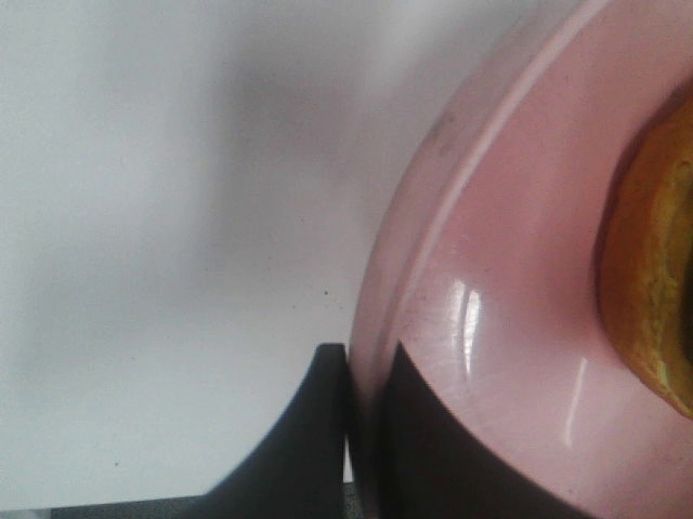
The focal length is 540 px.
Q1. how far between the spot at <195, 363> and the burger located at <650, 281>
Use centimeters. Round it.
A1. roughly 13 cm

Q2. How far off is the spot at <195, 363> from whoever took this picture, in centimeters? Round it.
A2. It's 18 cm away.

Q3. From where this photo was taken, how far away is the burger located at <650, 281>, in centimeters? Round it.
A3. Its depth is about 13 cm.

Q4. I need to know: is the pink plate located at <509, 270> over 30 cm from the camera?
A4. No.

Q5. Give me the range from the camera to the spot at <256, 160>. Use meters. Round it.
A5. That's 0.17 m.

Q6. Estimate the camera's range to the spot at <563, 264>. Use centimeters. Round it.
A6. The camera is 14 cm from the spot at <563, 264>.

